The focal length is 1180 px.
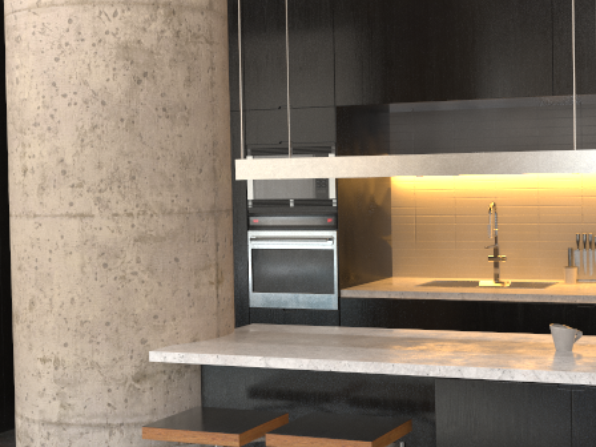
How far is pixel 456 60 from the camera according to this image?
7.42 meters

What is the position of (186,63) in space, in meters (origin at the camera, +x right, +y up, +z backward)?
(-0.51, 0.74, -5.44)

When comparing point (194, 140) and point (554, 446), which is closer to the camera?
point (554, 446)

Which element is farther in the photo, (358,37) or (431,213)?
(431,213)

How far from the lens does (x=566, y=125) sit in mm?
8160

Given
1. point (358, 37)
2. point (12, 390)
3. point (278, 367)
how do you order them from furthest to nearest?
1. point (12, 390)
2. point (358, 37)
3. point (278, 367)

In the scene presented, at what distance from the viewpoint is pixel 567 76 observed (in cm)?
713

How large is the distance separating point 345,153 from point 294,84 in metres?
0.58

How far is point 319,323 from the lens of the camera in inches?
312

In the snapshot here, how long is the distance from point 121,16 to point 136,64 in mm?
222

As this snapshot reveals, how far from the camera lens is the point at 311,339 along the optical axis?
18.0ft

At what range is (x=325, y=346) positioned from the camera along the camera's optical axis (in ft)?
17.3

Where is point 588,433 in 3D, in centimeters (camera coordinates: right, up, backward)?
(109, -79, -443)

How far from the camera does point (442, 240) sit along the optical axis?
28.2 feet

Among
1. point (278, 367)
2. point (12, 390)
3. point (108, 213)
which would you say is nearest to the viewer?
point (278, 367)

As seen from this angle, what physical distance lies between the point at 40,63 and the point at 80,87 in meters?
0.24

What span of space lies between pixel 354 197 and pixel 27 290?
311 cm

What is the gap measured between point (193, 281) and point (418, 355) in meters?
1.17

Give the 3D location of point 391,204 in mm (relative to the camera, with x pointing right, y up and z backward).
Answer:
(697, 144, -8737)

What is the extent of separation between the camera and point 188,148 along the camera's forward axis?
5.45 metres

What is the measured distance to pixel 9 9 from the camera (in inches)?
218

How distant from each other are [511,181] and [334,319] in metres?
1.65

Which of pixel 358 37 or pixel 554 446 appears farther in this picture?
pixel 358 37
